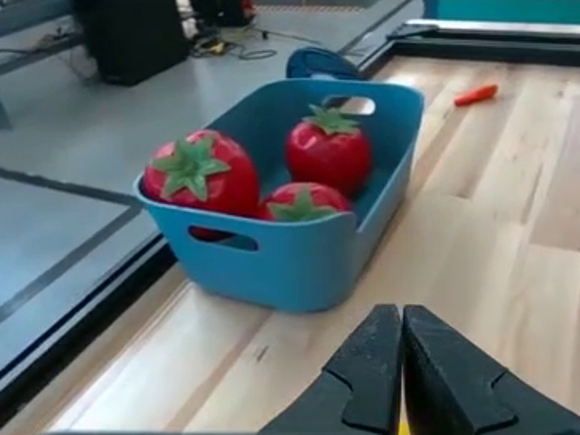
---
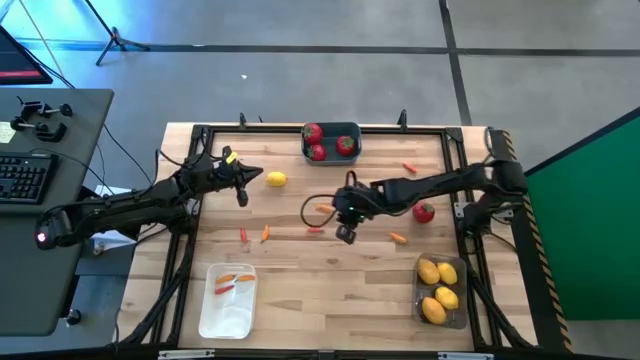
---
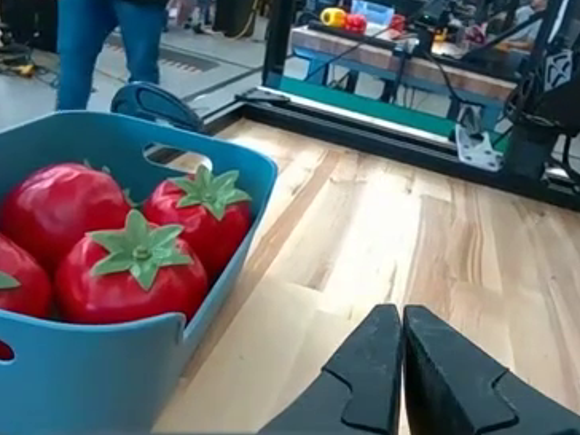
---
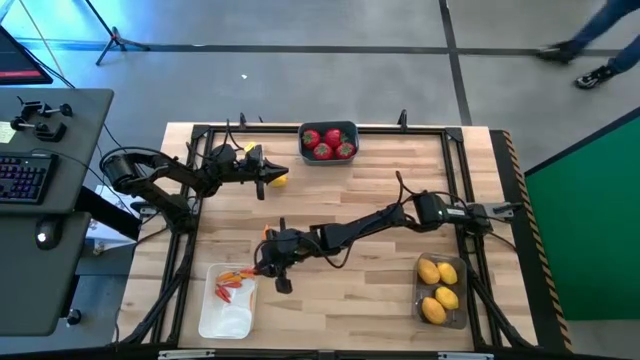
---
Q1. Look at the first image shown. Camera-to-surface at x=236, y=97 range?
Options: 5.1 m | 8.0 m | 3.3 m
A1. 3.3 m

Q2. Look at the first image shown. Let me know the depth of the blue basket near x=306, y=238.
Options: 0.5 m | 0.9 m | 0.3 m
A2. 0.3 m

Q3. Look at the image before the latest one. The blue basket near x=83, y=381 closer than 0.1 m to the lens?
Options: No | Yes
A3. No

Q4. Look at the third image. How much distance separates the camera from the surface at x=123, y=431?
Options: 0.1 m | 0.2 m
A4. 0.2 m

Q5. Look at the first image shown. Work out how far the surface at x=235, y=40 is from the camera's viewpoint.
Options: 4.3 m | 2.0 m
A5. 4.3 m

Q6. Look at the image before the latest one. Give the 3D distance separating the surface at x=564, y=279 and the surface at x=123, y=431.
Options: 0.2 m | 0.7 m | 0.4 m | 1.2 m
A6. 0.4 m

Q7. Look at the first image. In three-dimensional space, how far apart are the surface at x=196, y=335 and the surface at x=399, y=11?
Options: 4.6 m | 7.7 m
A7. 4.6 m

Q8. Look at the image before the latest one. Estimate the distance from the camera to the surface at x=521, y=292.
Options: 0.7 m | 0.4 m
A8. 0.4 m

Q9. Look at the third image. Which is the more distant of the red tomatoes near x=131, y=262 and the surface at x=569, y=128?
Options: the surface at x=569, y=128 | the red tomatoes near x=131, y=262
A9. the surface at x=569, y=128

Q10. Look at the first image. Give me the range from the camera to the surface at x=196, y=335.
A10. 0.3 m

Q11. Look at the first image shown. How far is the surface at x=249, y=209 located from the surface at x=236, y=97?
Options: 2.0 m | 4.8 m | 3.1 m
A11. 3.1 m

